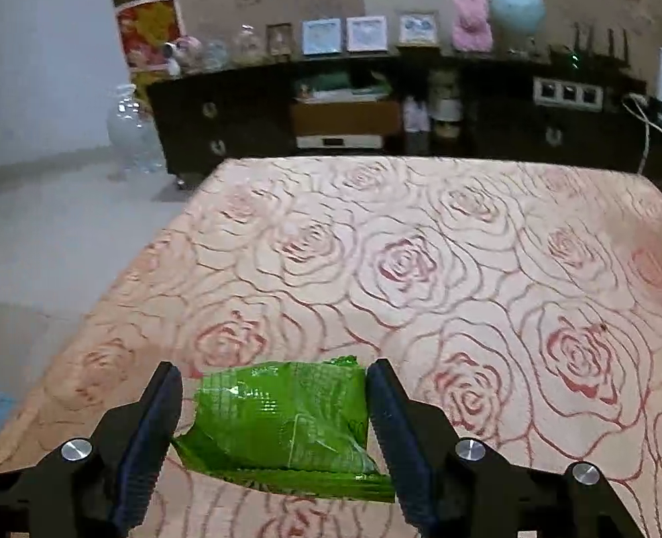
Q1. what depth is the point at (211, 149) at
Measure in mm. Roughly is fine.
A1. approximately 1382mm

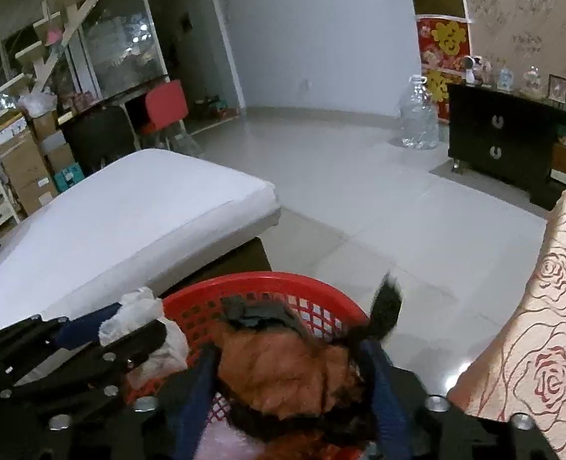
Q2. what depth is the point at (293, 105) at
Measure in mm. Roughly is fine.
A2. approximately 2838mm

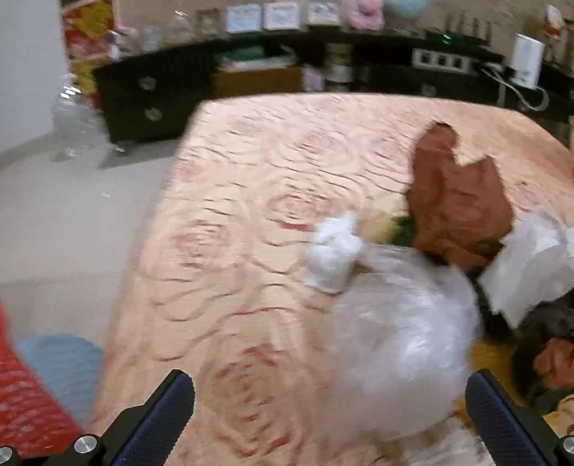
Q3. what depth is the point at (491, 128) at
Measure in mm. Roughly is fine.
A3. approximately 496mm

